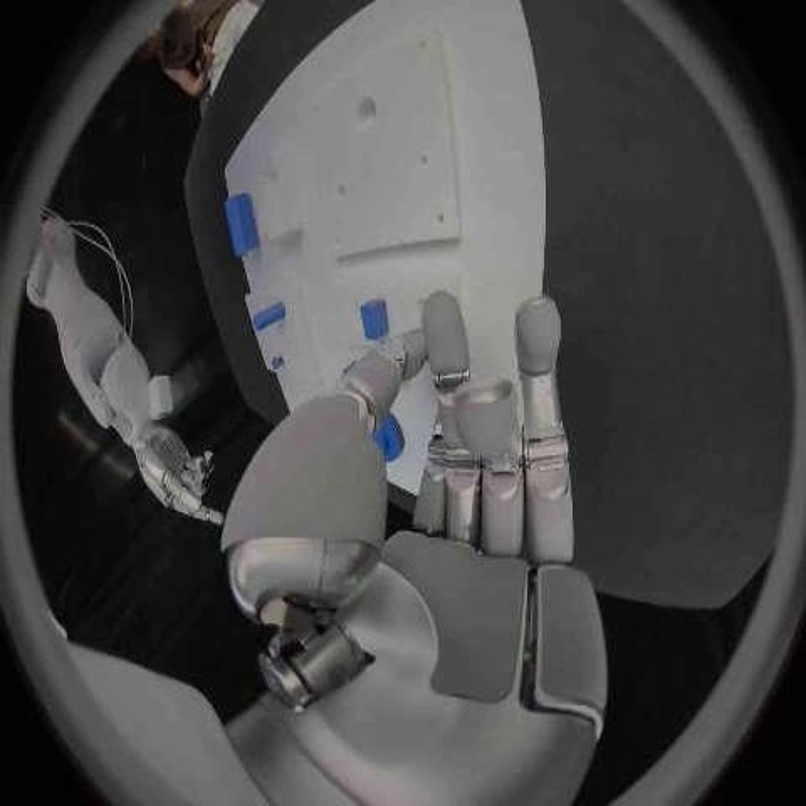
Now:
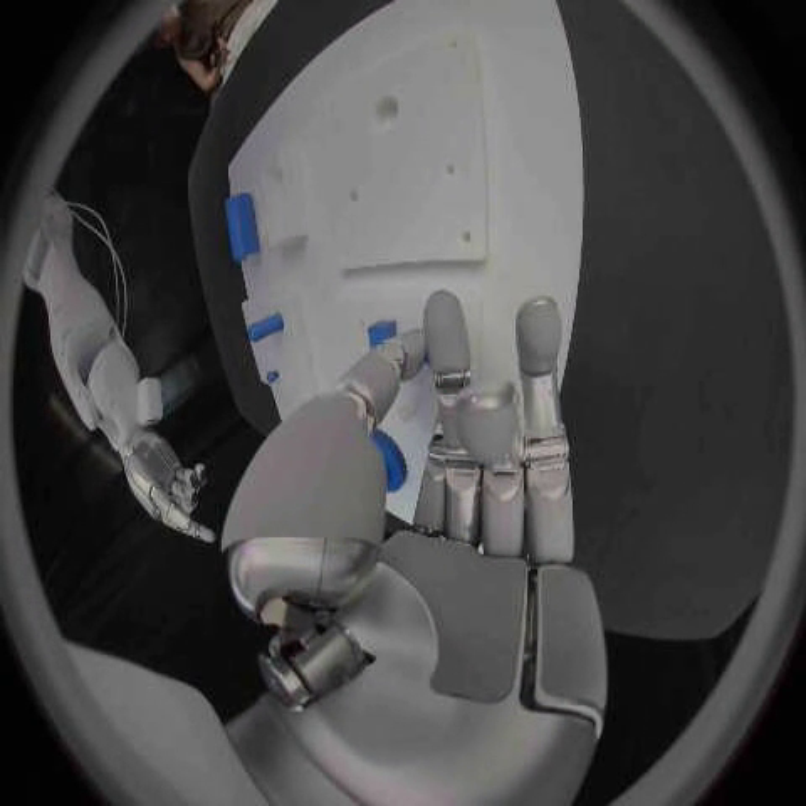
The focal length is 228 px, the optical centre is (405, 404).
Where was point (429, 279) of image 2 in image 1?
[411, 259]
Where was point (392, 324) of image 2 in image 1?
[381, 303]
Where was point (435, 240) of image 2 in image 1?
[414, 225]
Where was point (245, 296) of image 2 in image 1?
[248, 289]
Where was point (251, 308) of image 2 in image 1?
[253, 300]
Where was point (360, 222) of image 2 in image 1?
[348, 213]
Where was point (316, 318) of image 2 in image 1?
[315, 303]
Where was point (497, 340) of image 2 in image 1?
[476, 310]
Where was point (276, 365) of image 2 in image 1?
[280, 351]
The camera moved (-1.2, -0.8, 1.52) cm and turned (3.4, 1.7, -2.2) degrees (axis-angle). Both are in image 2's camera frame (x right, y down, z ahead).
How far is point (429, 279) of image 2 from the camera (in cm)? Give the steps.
Match in image 1: (411, 259)
Lens distortion: too large to triangulate
Depth by eye ≈ 13.4 cm
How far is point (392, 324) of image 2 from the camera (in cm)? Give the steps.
Match in image 1: (381, 303)
Lens distortion: too large to triangulate
Depth by eye ≈ 14.8 cm
